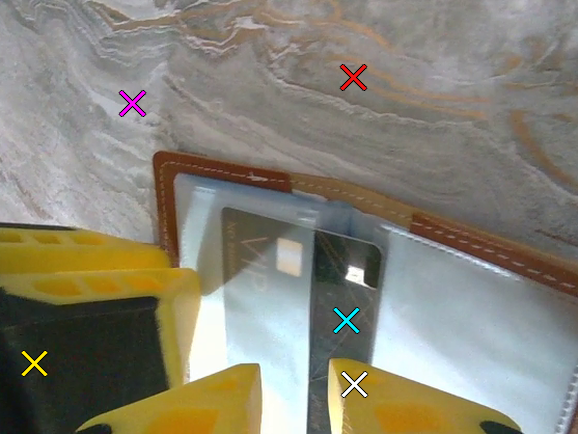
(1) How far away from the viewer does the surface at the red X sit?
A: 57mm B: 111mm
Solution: B
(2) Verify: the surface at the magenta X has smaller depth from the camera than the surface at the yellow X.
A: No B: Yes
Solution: A
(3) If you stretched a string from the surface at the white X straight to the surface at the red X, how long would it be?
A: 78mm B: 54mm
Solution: A
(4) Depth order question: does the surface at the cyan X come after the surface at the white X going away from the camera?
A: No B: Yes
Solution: B
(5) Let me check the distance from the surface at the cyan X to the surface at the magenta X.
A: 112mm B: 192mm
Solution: A
